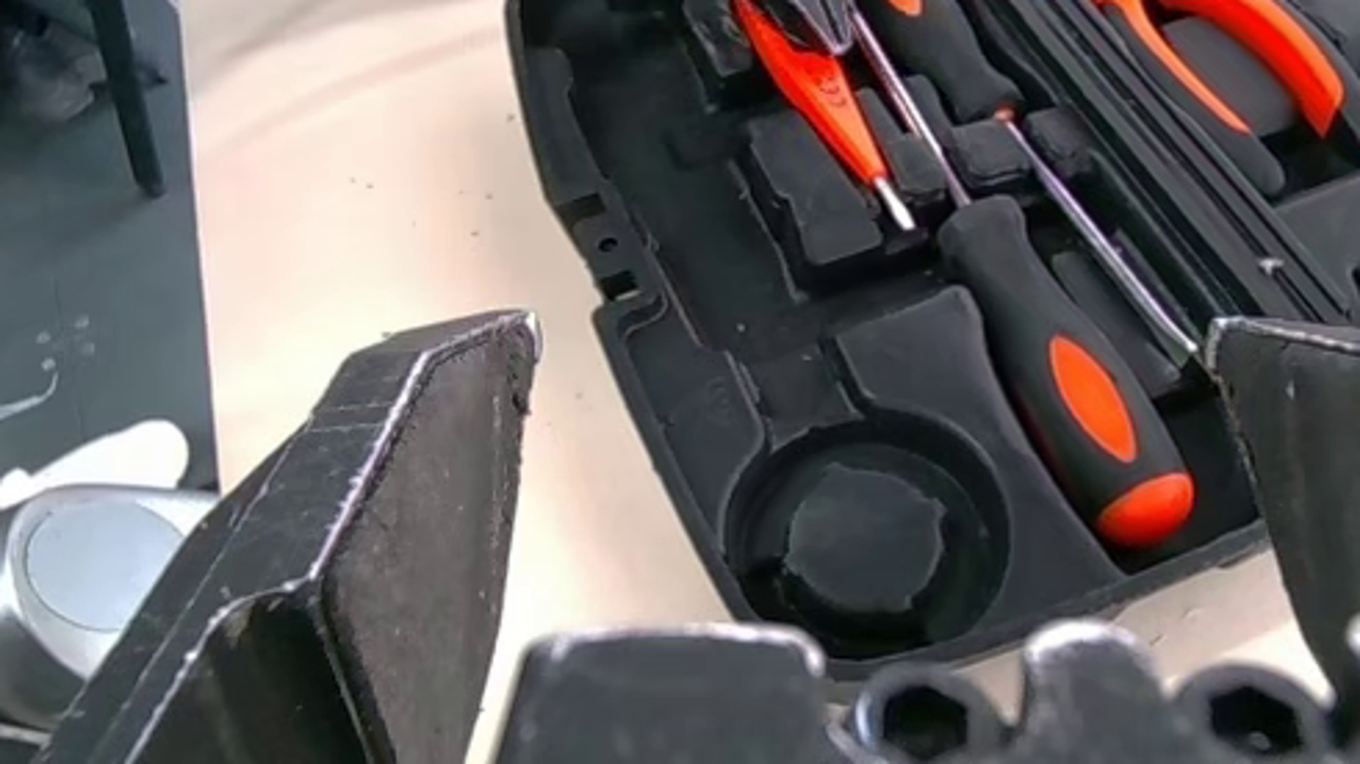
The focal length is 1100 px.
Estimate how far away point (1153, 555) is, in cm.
22.4
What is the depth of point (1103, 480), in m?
0.228
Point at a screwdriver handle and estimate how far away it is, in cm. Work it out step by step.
Pixel: (1098, 430)
Opposite edges: (964, 209), (1164, 541)
Size in pixels = sqrt((1164 - 964)^2 + (541 - 209)^2) = 388 px
Actual size: about 9.0 cm
Distance from the camera = focal length * actual size / size in pixels = 1100 * 9.0 / 388 = 25.5 cm
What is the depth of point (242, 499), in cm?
6.4
